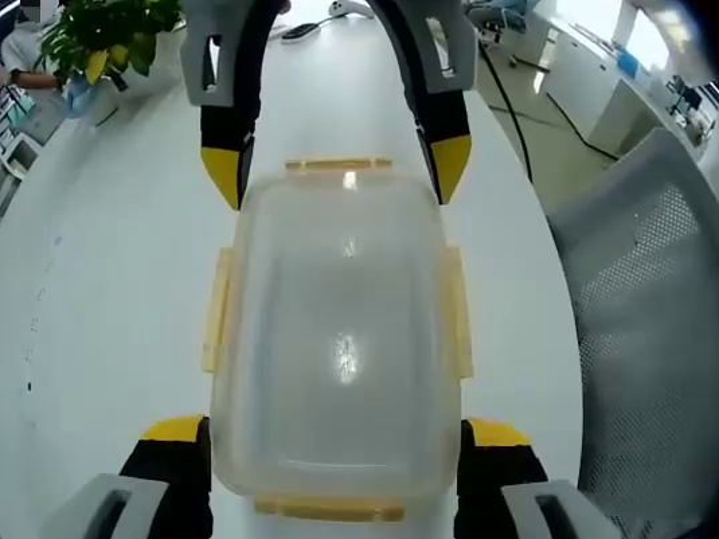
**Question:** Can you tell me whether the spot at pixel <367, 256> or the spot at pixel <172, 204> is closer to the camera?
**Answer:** The spot at pixel <367, 256>

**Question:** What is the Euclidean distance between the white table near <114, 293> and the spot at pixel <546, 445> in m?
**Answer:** Around 0.402 meters

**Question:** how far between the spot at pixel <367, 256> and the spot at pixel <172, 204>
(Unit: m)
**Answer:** Around 0.209 meters

